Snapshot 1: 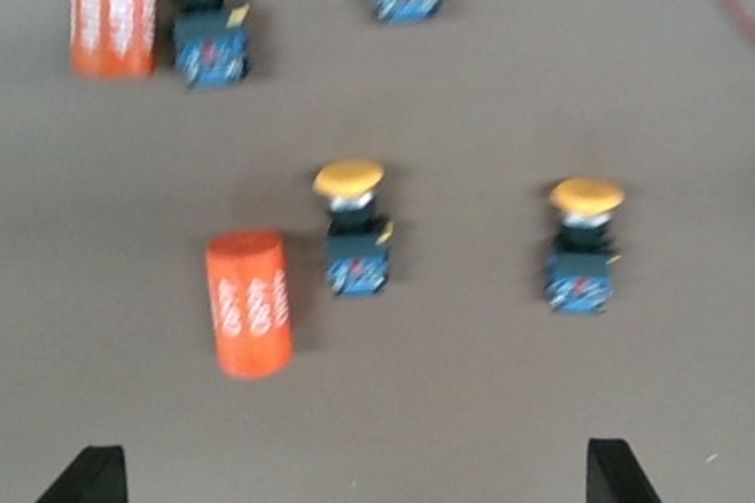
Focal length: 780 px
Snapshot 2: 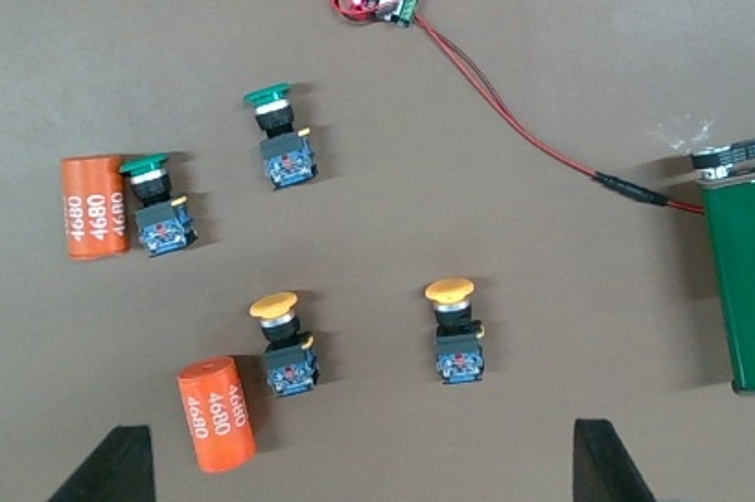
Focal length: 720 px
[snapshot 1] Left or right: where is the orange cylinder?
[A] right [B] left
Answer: B
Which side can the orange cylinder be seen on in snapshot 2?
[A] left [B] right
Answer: A
